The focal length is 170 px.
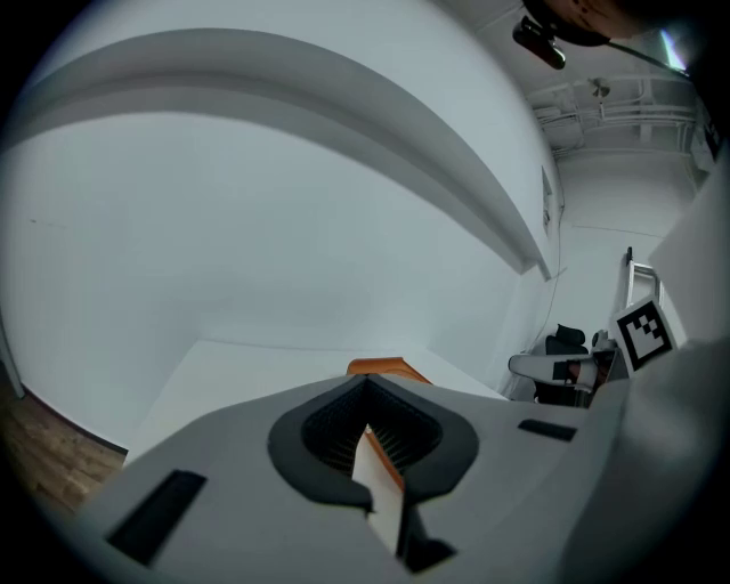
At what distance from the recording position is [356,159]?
42.8 centimetres

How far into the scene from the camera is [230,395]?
0.742ft

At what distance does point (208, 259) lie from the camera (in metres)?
0.316

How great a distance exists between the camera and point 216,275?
13.07 inches

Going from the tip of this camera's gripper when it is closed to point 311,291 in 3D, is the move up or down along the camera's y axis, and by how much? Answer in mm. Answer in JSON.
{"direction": "up", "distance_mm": 50}

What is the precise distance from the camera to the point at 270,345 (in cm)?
42.0

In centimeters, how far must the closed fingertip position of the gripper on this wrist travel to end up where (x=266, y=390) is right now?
29.1

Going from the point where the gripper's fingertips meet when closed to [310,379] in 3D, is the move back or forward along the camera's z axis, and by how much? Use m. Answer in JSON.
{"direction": "forward", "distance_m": 0.236}

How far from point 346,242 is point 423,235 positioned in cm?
29.5

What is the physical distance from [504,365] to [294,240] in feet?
5.990

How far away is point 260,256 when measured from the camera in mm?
374

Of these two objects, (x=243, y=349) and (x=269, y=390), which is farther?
(x=243, y=349)

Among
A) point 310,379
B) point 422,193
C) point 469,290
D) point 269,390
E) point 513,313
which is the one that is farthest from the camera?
point 513,313

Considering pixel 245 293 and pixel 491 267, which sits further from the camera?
pixel 491 267

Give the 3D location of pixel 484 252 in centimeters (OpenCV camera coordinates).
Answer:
(61.3, -19.8, 80.0)

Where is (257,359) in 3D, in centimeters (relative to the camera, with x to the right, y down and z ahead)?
(-26.0, 16.5, 34.8)

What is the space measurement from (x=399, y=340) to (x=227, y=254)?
60.3 cm

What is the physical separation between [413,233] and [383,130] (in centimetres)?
36.3

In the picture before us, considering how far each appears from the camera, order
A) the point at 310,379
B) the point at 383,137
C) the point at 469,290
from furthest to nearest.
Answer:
the point at 469,290 → the point at 383,137 → the point at 310,379

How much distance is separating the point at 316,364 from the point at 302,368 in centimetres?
4.2

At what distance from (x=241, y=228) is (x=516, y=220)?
3.776ft

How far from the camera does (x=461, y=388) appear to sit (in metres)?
0.430

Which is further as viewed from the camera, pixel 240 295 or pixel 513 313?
pixel 513 313

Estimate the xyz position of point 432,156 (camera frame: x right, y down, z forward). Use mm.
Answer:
(234, -482, 510)

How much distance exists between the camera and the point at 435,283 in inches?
25.92

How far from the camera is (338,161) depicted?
40.8cm

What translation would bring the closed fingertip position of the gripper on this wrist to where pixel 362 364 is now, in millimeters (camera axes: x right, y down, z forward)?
(-20, 97, 221)
